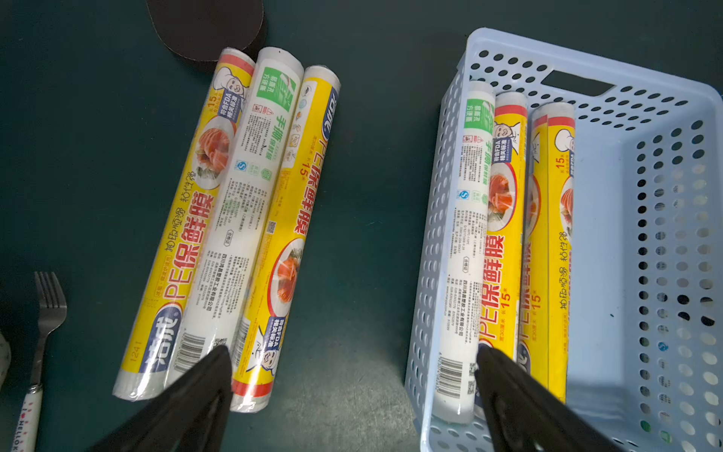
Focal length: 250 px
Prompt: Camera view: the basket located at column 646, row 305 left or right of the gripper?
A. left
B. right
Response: B.

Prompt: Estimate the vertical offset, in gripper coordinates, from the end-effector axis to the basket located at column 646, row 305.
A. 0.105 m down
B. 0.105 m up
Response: A.

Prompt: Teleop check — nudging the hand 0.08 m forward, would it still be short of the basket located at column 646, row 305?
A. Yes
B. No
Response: A.

